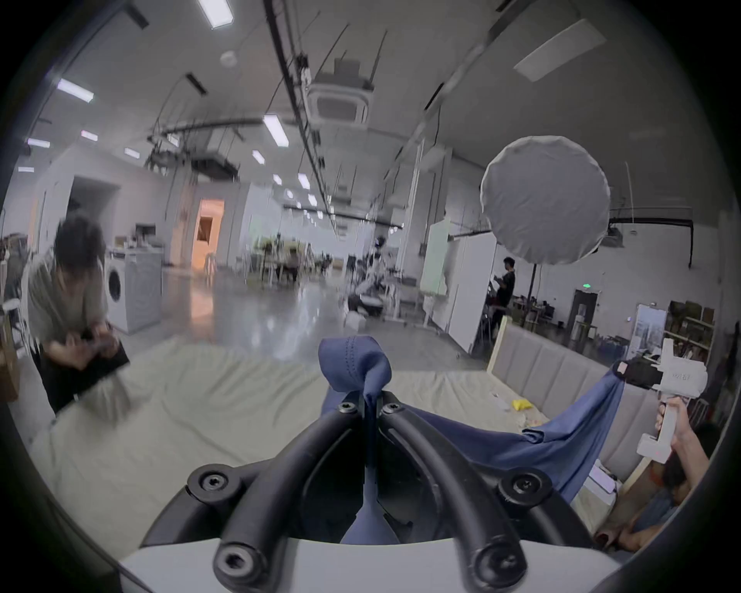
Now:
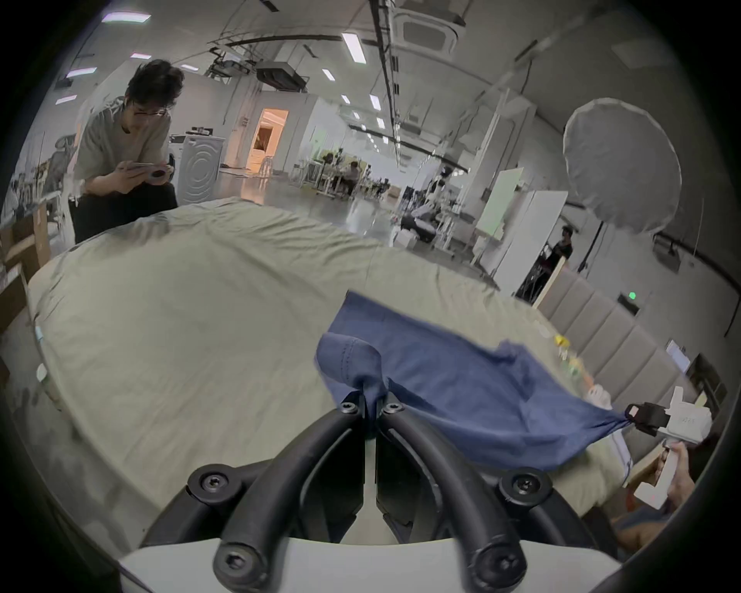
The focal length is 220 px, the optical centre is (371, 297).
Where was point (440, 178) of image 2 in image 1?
[375, 251]
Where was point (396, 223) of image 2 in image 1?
[343, 304]
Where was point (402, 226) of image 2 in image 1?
[349, 307]
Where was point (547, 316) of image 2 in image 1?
[502, 379]
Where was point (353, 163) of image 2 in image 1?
[292, 250]
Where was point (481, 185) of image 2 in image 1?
[416, 241]
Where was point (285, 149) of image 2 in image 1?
[226, 242]
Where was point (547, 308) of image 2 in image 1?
[500, 371]
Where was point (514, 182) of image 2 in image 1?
[445, 233]
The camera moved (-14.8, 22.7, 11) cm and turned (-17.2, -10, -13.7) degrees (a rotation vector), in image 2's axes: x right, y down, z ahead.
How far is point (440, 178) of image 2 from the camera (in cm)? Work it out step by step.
Match in image 1: (375, 251)
Lens distortion: too large to triangulate
Depth: about 355.5 cm
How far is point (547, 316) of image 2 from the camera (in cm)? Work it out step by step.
Match in image 1: (502, 379)
Lens distortion: too large to triangulate
Depth: about 103.3 cm
